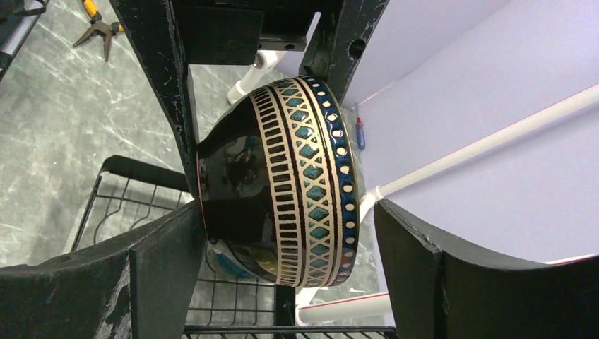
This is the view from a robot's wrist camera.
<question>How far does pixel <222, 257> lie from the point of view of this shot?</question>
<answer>around 441 mm</answer>
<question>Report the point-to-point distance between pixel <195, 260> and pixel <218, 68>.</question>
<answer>around 579 mm</answer>
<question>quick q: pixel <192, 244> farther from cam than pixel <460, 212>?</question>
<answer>no</answer>
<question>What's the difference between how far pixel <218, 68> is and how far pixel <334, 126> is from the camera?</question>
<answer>around 513 mm</answer>
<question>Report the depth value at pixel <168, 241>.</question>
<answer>around 103 mm</answer>
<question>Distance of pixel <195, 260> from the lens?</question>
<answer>around 127 mm</answer>
